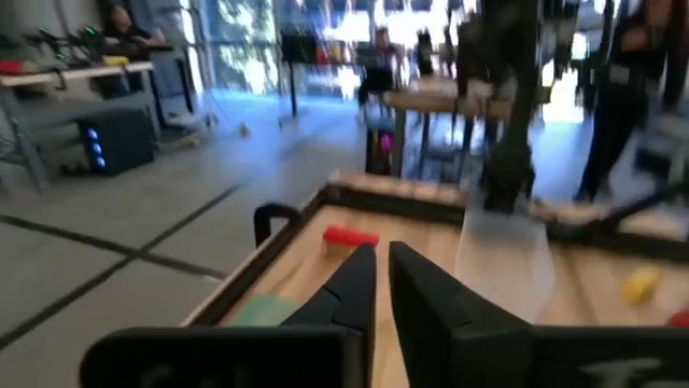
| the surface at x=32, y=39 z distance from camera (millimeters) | 3133 |
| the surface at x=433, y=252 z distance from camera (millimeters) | 624 |
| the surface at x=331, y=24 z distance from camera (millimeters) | 4631 |
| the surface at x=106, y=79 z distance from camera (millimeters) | 3216 |
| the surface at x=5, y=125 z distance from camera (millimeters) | 2643 |
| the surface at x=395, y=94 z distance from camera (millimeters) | 2044 |
